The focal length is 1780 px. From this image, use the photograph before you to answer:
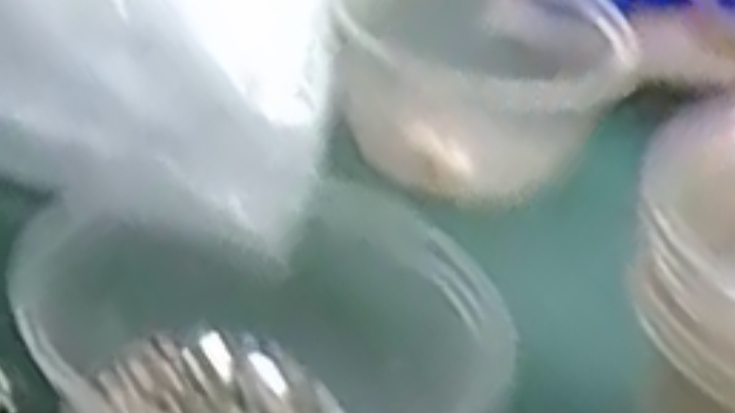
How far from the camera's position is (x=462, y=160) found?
2.193 ft

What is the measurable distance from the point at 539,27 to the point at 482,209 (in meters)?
0.121

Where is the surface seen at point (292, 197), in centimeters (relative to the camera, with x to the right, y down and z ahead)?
(-2.6, -0.3, 61.5)

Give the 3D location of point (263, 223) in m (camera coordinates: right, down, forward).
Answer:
(-0.035, 0.006, 0.607)

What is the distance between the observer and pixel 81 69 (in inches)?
25.67

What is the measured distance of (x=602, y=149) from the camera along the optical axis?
2.153ft

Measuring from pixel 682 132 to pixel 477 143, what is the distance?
13.9 centimetres

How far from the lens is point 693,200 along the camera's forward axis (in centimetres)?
54.3

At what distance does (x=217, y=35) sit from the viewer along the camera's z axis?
71.5 cm

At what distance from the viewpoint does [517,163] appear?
0.668 metres

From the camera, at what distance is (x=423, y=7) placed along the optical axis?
0.735 m

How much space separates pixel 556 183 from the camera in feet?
2.192

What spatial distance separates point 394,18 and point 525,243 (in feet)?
0.373

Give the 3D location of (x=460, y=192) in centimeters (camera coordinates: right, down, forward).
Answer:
(3.5, -0.5, 67.4)

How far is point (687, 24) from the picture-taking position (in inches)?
29.57
